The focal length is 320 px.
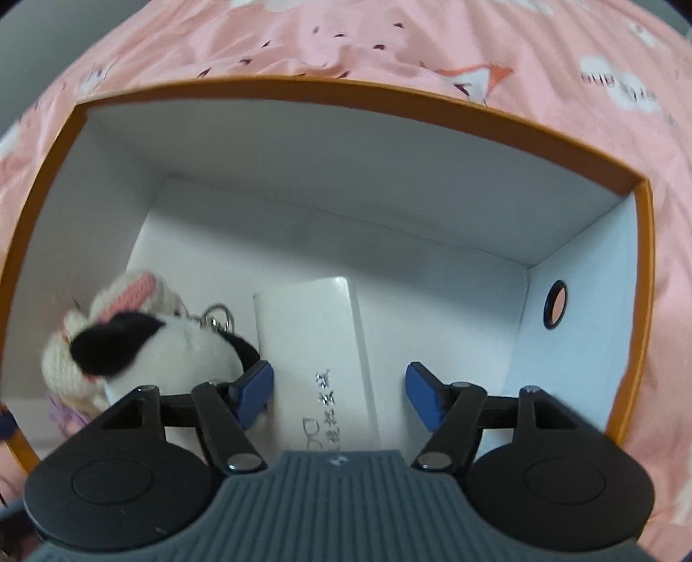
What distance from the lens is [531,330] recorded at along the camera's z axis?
0.457 feet

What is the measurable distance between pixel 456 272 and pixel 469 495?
0.139m

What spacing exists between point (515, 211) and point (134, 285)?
19.9 cm

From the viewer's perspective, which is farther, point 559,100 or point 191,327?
point 559,100

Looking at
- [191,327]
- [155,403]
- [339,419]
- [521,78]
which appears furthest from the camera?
[521,78]

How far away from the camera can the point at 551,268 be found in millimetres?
129

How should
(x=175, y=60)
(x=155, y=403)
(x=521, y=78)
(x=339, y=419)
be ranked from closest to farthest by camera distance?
(x=155, y=403), (x=339, y=419), (x=521, y=78), (x=175, y=60)

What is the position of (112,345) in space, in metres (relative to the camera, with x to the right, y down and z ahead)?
(-0.104, 0.025, 0.118)

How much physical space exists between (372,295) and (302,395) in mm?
74

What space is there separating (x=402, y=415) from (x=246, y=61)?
323mm

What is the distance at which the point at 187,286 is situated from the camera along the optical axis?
7.82 inches

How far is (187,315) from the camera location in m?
0.191

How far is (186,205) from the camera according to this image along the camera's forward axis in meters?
0.213

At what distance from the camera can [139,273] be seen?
0.168 metres

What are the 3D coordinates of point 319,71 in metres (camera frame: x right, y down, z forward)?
(-0.018, -0.181, 0.222)

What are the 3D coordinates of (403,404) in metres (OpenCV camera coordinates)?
(0.032, 0.060, 0.161)

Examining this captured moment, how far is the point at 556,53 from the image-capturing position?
23.4 cm

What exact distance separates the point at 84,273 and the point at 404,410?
0.803 ft

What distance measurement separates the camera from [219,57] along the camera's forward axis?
0.939 feet

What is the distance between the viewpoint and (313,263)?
188mm

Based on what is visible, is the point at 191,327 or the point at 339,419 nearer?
the point at 339,419

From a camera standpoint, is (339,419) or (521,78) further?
(521,78)

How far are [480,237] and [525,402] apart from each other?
98 mm
